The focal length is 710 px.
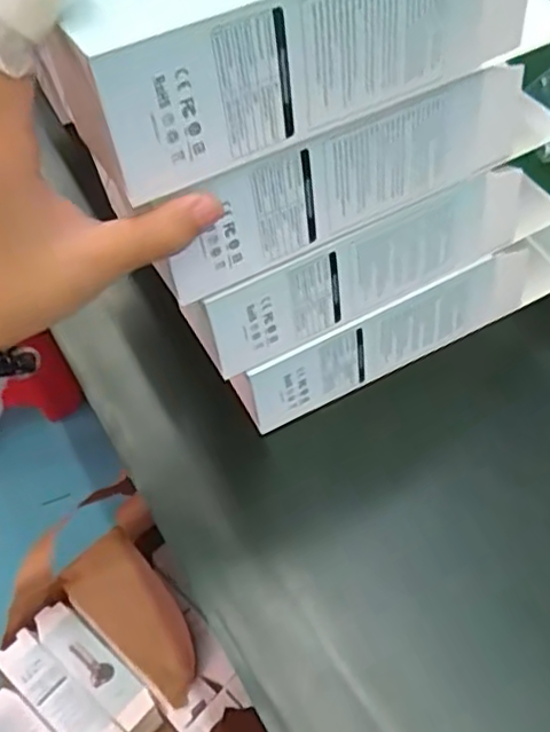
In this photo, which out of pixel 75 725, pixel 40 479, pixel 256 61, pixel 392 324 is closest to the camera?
pixel 256 61

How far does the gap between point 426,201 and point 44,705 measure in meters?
0.922

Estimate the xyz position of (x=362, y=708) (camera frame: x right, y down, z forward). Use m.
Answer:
(0.042, 0.164, 0.330)

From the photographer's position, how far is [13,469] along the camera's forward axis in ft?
4.253

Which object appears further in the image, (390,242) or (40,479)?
(40,479)

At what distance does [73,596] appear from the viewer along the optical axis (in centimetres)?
103.2

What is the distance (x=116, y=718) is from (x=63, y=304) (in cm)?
85.9

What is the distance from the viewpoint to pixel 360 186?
0.324 metres

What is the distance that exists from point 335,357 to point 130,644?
0.767m

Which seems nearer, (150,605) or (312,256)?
(312,256)

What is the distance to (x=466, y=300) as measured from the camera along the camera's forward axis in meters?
0.421

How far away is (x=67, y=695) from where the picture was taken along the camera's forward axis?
3.239ft

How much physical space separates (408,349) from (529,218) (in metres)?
0.104

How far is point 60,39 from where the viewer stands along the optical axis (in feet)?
0.801

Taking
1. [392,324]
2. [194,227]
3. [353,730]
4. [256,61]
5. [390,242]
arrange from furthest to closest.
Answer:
[392,324]
[390,242]
[353,730]
[194,227]
[256,61]

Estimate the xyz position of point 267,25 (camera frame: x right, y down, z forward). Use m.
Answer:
(-0.002, -0.117, 0.248)

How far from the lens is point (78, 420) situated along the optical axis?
4.271 ft

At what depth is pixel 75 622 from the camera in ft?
3.436

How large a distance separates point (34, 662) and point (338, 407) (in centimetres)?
80.6

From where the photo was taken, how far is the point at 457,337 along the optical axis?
1.445ft

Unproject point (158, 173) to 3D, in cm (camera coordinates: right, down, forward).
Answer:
(-4.2, -7.0, 26.4)

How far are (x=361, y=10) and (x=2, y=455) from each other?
1.181 meters
